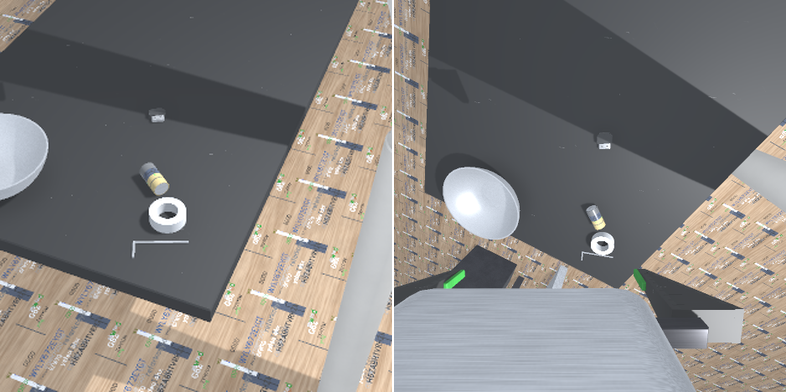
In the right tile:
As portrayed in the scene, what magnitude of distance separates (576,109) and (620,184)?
0.543 ft

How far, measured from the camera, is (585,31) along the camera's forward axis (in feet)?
1.04

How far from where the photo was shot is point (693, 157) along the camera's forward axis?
373mm

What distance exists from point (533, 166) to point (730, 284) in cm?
180.8

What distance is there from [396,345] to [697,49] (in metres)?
0.41

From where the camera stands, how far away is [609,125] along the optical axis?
369 mm

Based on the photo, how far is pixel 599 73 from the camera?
1.103 feet

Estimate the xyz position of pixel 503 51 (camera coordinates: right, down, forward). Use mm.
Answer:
(-149, -244, 340)

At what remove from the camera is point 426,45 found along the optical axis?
3.715 feet

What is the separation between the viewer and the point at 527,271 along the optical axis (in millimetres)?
1849

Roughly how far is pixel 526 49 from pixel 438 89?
0.20 meters

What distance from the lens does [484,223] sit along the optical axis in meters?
0.48

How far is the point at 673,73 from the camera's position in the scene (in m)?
0.33

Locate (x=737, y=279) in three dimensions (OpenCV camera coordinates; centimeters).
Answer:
(109.7, 62.8, 152.9)

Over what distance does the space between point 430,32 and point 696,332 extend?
20.97 inches

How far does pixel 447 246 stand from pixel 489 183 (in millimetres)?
1930

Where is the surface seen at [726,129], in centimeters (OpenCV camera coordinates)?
(22.3, -10.8, 34.7)

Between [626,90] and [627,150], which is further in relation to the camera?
[627,150]

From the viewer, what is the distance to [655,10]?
0.30m
